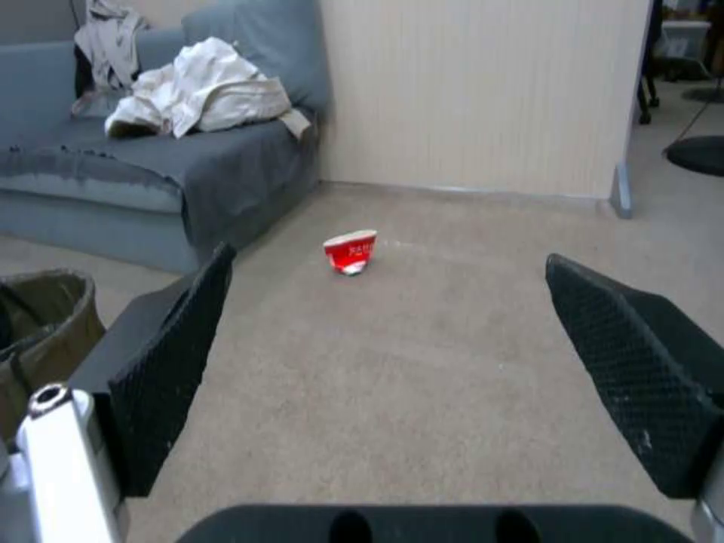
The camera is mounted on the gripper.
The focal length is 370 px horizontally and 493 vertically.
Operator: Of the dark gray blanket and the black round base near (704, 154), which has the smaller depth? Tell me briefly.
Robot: The dark gray blanket is the nearer one.
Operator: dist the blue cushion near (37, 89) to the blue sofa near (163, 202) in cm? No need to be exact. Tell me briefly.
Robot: The distance is about 122 centimetres.
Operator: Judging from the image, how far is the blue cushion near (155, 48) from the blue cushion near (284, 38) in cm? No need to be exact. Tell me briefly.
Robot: Around 68 centimetres.
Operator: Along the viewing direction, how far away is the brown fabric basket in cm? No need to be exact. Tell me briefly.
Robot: 66 centimetres.
